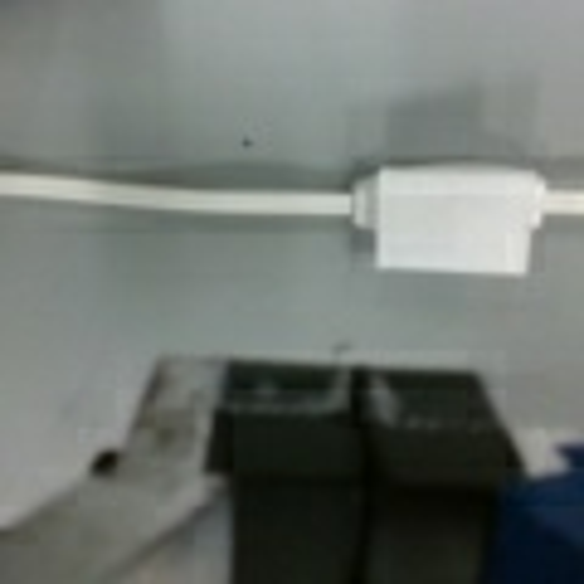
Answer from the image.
(1) What is the distance between the camera and the spot at pixel 236,153? In inches, please. Tell me briefly.
Solution: Measured from the camera, the spot at pixel 236,153 is 9.1 inches away.
(2) Work out how far the spot at pixel 343,265 is from the camera's viewpoint. In inches, please. Tell me briefly.
Solution: The spot at pixel 343,265 is at a depth of 9.8 inches.
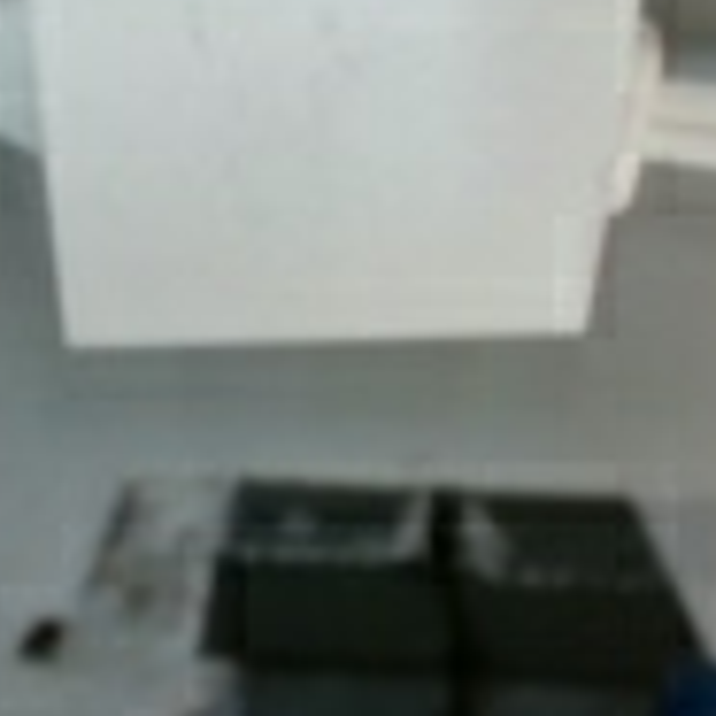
(3) What is the distance between the camera and the white switch box at 327,142? In inches, please. Tell me briefly.
Solution: Measured from the camera, the white switch box at 327,142 is 3.5 inches away.
(4) Work out how far the spot at pixel 26,134 is from the camera's viewpoint. In inches, please. Tell me briefly.
Solution: The spot at pixel 26,134 is at a depth of 4.1 inches.
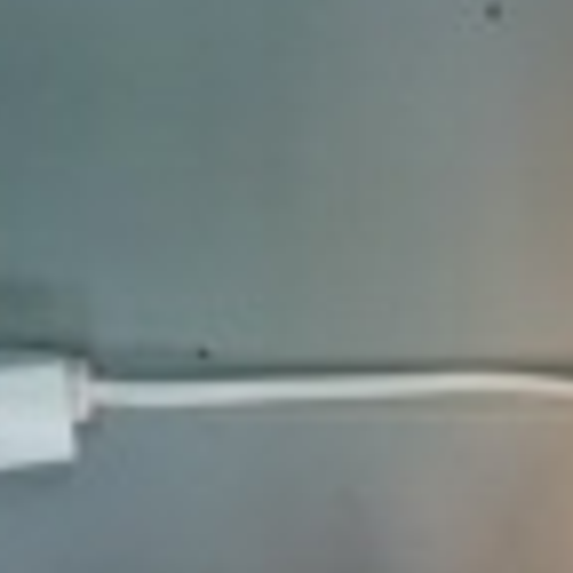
(5) What is the distance between the camera and the spot at pixel 537,322? In inches, please. Tell me briefly.
Solution: Measured from the camera, the spot at pixel 537,322 is 13.5 inches away.
(6) Work out how far the spot at pixel 362,322 is from the camera's viewpoint. In inches, please. Tell me briefly.
Solution: The spot at pixel 362,322 is at a depth of 13.5 inches.
